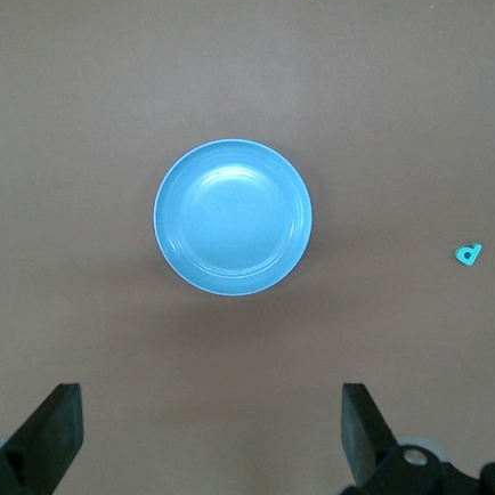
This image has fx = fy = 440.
Query: how wide would u say the blue plate at x=232, y=216 is
(in mm) Format: JSON
Result: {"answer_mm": 197}
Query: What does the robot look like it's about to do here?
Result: Possibly picking up a small object
Query: Estimate the camera's range to the blue plate at x=232, y=216. (in mm) Format: JSON
Result: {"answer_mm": 569}
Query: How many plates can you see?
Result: There is one plate.
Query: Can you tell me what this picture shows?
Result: Seen from above, a round blue plate sits on a plain grey-brown surface with a small turquoise letter-shaped piece off to the right and two dark gripper fingers at the bottom corners.
